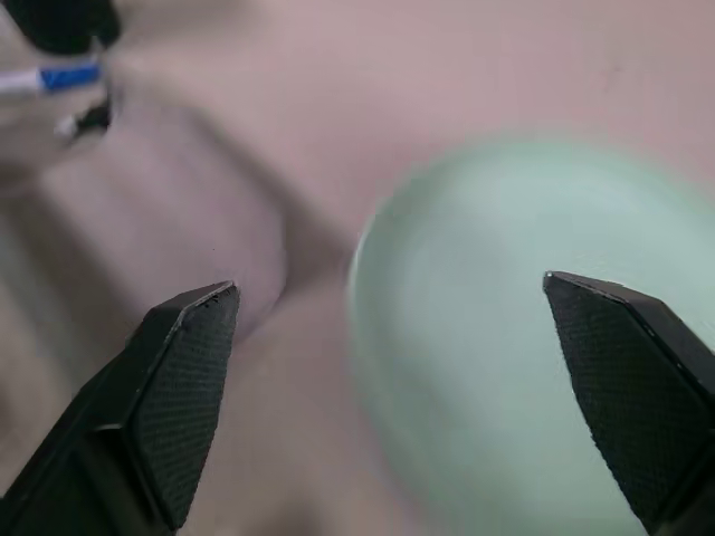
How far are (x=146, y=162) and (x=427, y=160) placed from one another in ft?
0.48

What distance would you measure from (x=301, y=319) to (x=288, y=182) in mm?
78

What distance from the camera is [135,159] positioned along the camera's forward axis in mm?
229

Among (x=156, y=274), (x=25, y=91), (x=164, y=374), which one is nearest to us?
(x=164, y=374)

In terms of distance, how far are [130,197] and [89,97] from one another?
0.09 meters

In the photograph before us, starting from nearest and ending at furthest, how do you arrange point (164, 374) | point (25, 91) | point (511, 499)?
point (164, 374) → point (511, 499) → point (25, 91)

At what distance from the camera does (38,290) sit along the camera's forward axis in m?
0.18

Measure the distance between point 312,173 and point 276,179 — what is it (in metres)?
0.02

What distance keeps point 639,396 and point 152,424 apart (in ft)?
0.24

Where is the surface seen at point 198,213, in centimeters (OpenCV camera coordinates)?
(-7.3, -2.6, 21.1)

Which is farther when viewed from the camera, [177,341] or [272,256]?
[272,256]

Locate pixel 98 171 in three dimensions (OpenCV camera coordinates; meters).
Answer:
(-0.129, -0.050, 0.224)

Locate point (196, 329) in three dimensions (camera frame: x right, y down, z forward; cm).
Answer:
(-2.7, 1.1, 7.8)

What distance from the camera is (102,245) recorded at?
19.9cm

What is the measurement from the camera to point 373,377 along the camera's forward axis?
6.47 inches

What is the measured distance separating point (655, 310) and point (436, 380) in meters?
0.10

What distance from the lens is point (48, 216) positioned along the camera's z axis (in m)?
0.21

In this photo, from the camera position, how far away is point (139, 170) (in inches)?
8.85

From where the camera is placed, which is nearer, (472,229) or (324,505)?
(324,505)

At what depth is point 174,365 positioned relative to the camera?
6.9cm

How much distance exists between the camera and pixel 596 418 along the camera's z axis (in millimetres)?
82

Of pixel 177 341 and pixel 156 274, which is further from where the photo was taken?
pixel 156 274

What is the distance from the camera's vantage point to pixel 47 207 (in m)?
0.21
